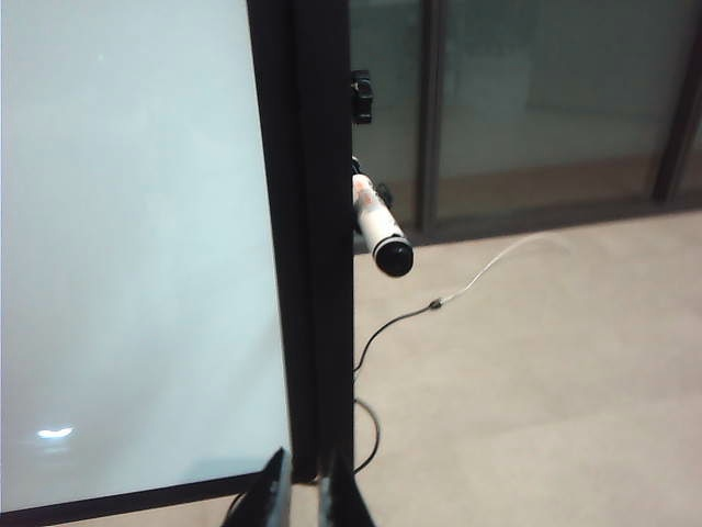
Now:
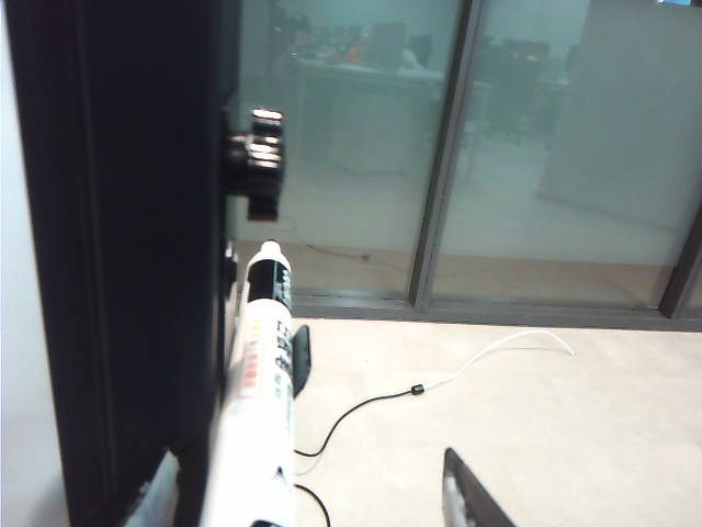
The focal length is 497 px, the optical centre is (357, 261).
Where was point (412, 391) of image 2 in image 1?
[431, 307]
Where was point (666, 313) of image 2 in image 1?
[660, 199]
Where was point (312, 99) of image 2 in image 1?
hidden
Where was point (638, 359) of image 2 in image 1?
[637, 247]
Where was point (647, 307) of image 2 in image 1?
[642, 197]
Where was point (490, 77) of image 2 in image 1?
out of view
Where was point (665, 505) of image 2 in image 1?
[669, 367]
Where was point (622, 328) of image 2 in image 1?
[619, 221]
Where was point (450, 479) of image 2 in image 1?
on the gripper
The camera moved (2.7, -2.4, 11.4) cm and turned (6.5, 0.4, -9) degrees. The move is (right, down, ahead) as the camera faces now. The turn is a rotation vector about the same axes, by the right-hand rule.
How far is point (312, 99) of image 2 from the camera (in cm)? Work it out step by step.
Match in image 1: hidden, so can't triangulate
Estimated depth ≈ 147.3 cm
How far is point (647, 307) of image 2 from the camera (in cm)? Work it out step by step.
Match in image 1: (642, 197)
Lens distortion: small
Corrected for the turn = (642, 197) rotated by (-6.5, -0.4, 9) degrees = (639, 298)
Parallax in y = 298 - 307 = -9 px, too small to triangulate
Estimated depth ≈ 199.1 cm
